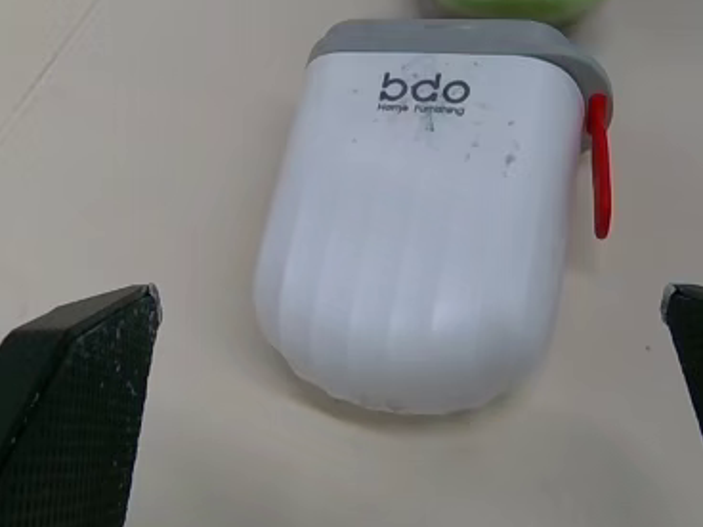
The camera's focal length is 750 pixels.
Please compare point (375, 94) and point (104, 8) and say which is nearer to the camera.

point (375, 94)

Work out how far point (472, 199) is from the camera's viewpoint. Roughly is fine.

15 cm

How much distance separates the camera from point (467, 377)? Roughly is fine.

15 cm

